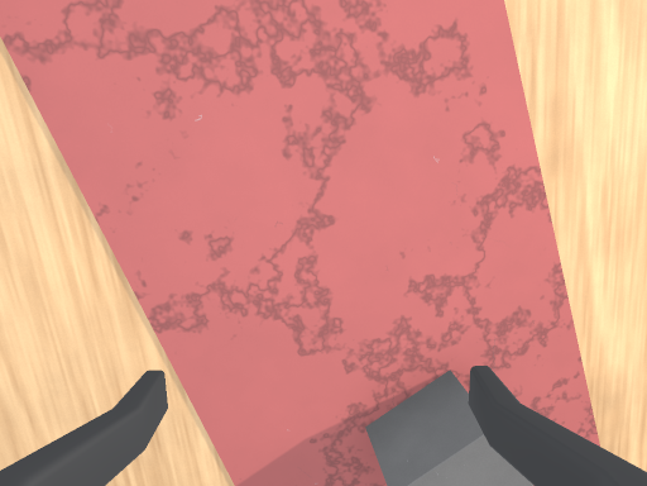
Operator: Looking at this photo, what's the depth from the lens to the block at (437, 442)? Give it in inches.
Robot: 11.1
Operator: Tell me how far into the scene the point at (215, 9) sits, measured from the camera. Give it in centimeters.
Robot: 24.9
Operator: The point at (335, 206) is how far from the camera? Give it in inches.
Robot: 11.2
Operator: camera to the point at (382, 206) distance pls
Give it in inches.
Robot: 11.4
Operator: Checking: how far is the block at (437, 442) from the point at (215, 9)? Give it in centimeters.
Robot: 25.9
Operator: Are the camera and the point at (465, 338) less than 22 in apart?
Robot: yes
